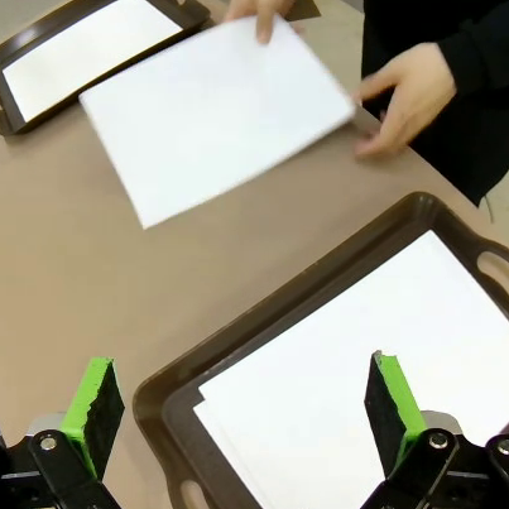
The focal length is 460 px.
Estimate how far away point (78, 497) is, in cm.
7.8
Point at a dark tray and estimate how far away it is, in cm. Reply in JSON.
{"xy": [167, 398], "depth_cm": 42.8}
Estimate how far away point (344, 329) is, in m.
0.439
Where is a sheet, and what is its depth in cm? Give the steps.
Pixel: (206, 114)
Edge pixels: (113, 161), (317, 61)
Size in the image = sqrt((317 - 113)**2 + (161 - 61)**2) = 227 px
Actual size ~ 29.2 cm
Distance from the camera = focal length * actual size / size in the image = 460 * 29.2 / 227 = 59.2 cm
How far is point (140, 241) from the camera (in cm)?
52.9
